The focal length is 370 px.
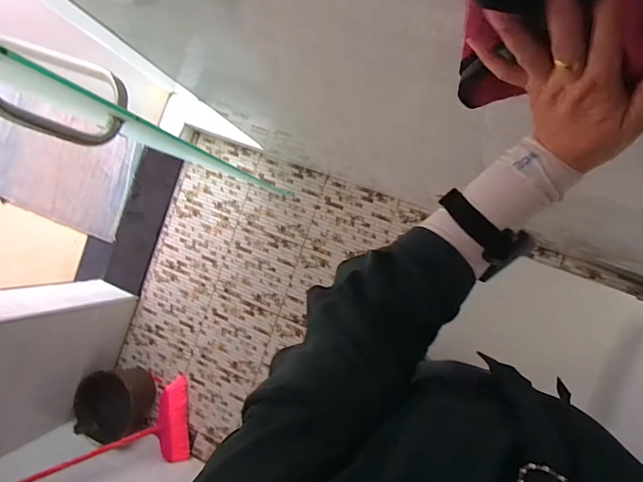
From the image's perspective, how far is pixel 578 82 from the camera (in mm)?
259

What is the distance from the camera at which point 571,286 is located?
886 millimetres

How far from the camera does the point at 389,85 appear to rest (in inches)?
51.00

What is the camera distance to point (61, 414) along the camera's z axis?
58.14 inches

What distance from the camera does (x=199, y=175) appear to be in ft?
5.008

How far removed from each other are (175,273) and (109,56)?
0.828 metres

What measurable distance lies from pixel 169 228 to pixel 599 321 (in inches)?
58.47

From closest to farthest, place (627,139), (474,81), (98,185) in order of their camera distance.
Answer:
(627,139)
(474,81)
(98,185)

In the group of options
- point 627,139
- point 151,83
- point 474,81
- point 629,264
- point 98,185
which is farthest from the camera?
point 98,185

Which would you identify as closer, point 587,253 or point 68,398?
point 587,253

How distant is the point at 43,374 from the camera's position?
1.387 m

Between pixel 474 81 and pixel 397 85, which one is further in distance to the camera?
pixel 397 85

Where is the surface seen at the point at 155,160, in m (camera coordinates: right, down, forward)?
(-0.704, -0.339, 1.557)

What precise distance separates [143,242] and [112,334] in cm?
39.9

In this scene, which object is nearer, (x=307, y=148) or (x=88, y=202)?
(x=307, y=148)

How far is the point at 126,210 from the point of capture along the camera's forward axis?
1.587m

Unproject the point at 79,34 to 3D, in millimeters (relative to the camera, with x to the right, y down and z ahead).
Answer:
(-762, -648, 1160)

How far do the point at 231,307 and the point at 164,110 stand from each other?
0.833 m

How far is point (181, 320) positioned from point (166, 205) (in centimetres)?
49.3

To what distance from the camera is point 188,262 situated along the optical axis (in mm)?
1528

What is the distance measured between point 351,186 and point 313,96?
1.234 ft

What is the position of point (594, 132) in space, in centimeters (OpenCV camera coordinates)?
(20.3, -8.1, 27.4)

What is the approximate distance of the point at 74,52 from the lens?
1168 mm
